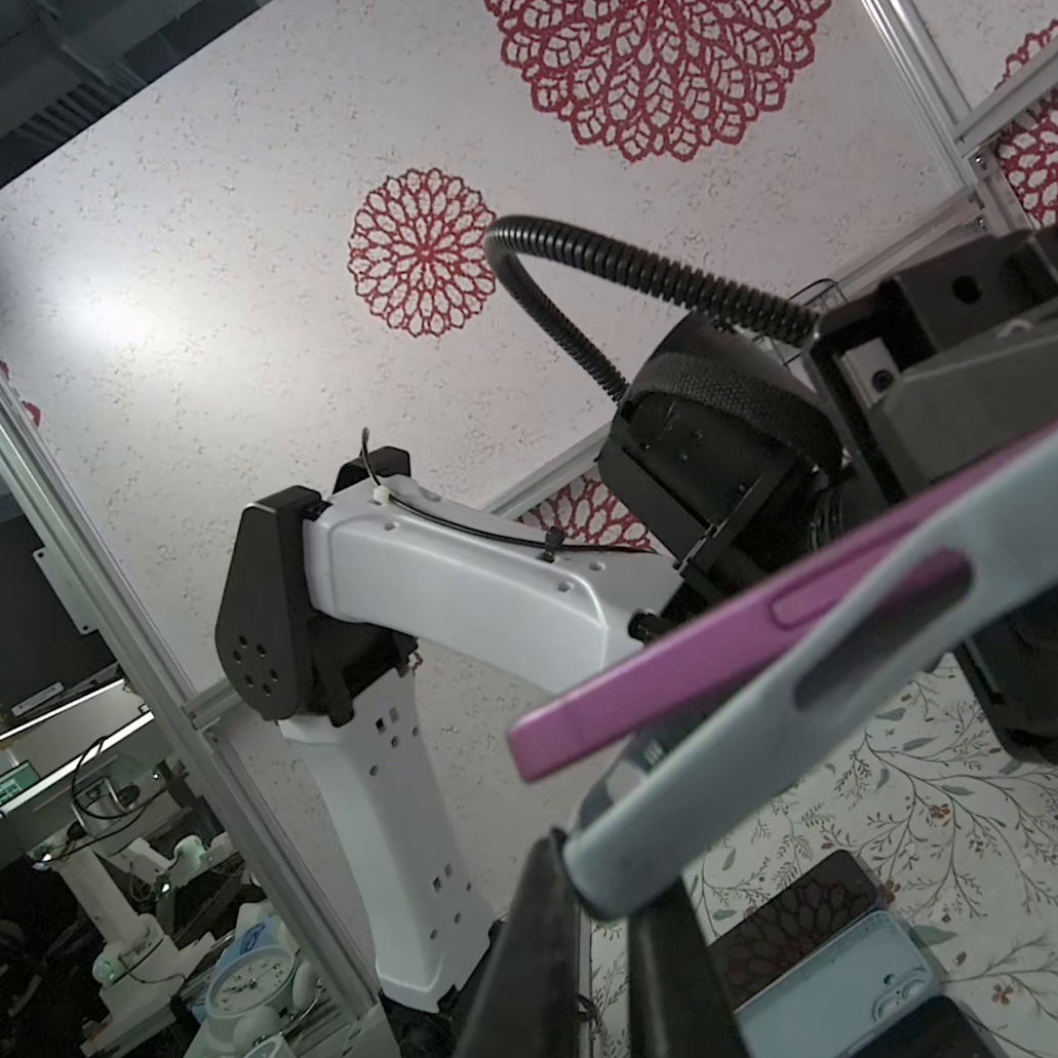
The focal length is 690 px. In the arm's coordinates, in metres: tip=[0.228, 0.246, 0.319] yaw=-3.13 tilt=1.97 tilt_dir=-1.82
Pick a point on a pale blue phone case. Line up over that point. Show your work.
Pale blue phone case: at (1016, 529)
Going straight down, the gripper lands: below the image
Error right in the image ≈ 0.060 m
Error up in the image ≈ -0.025 m, after correcting for the viewing angle (in raw pixels, the point is above the landing spot)
Image right, in the arm's axes = (cos(yaw), sin(yaw)) = (cos(-3.13), sin(-3.13)) = (-1.000, -0.012)
Image up, in the arm's axes = (-sin(yaw), cos(yaw)) = (0.012, -1.000)
Move = error right * image right + error up * image up = 0.060 * (-1.000, -0.012) + (-0.025) * (0.012, -1.000) = (-0.060, 0.024) m
New position = tip + move = (0.228, 0.246) + (-0.060, 0.024) = (0.168, 0.270) m
Distance to move = sqrt((-0.060)^2 + 0.024^2) = 0.065 m
Lined up already (within 0.02 m)? 0.065 >= 0.02, so no
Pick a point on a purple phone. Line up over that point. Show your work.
Purple phone: at (695, 667)
Going straight down, the gripper lands: below the image
Error right in the image ≈ 0.025 m
Error up in the image ≈ -0.015 m, after correcting for the viewing angle (in raw pixels, the point is above the landing spot)
Image right, in the arm's axes = (cos(yaw), sin(yaw)) = (cos(-3.13), sin(-3.13)) = (-1.000, -0.012)
Image up, in the arm's axes = (-sin(yaw), cos(yaw)) = (0.012, -1.000)
Move = error right * image right + error up * image up = 0.025 * (-1.000, -0.012) + (-0.015) * (0.012, -1.000) = (-0.025, 0.015) m
New position = tip + move = (0.228, 0.246) + (-0.025, 0.015) = (0.203, 0.261) m
Distance to move = sqrt((-0.025)^2 + 0.015^2) = 0.029 m
Lined up already (within 0.02 m)? 0.029 >= 0.02, so no
